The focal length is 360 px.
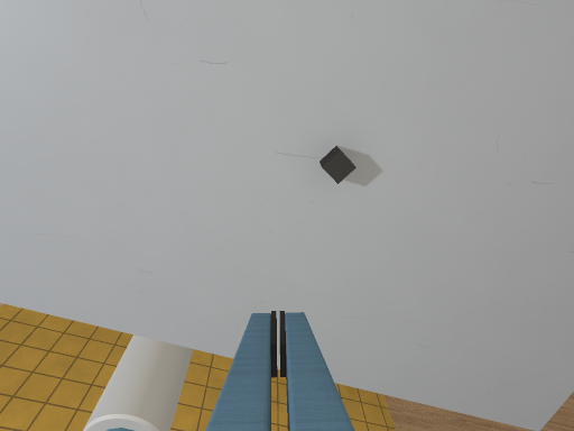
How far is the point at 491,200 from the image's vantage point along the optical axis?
0.319 meters

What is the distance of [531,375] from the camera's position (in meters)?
0.401

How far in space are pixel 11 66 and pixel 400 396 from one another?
480 mm

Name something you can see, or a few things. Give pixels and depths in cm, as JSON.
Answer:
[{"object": "block", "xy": [336, 165], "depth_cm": 28.2}]

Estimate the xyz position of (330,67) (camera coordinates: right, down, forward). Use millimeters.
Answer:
(33, -112, 273)

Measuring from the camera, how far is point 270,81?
275mm

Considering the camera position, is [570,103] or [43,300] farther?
[43,300]

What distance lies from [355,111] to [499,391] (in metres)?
0.361

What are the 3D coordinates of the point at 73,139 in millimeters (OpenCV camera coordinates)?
(-171, -61, 287)

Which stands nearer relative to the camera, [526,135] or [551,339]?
[526,135]

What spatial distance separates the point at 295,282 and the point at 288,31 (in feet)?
0.705

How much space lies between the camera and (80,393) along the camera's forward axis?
0.577 metres

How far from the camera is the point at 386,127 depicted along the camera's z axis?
0.956 feet

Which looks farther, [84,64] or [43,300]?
[43,300]

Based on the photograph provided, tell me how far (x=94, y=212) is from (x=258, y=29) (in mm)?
204

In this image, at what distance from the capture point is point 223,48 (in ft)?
0.871

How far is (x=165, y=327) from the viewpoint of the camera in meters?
0.359

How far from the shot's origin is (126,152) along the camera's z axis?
29.2 cm
